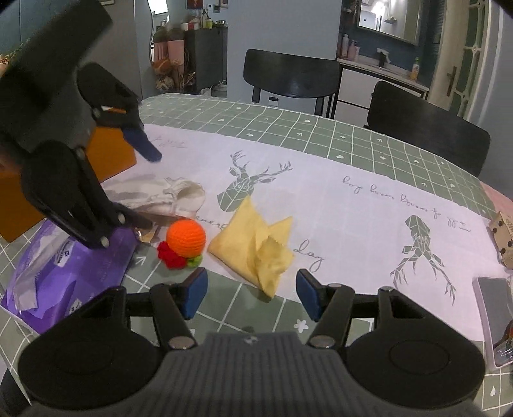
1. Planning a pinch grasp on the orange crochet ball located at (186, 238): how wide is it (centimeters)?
~4.0 cm.
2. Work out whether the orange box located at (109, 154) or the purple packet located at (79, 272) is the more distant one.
The orange box.
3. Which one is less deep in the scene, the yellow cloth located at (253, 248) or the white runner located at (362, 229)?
The yellow cloth.
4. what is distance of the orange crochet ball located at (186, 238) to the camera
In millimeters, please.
~227 mm.
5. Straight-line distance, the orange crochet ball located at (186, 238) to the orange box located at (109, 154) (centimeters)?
~24.1 cm.
